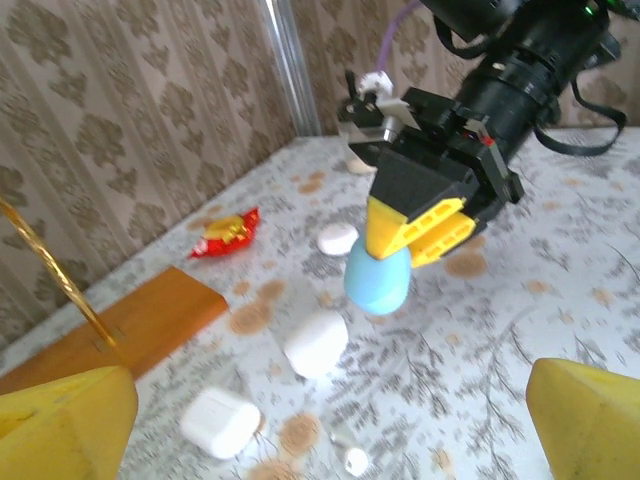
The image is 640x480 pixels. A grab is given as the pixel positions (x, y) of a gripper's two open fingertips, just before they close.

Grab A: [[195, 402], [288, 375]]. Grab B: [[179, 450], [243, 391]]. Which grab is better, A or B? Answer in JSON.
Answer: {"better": "B", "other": "slips"}

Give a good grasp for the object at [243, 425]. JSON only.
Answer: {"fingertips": [[189, 465], [251, 392]]}

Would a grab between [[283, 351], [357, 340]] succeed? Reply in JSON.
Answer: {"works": true}

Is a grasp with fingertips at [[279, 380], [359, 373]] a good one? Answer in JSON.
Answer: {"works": false, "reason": "slips"}

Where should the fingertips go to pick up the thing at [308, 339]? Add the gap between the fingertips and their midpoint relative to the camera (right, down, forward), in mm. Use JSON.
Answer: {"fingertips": [[288, 379], [346, 321]], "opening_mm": 73, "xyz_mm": [-4, 91, 329]}

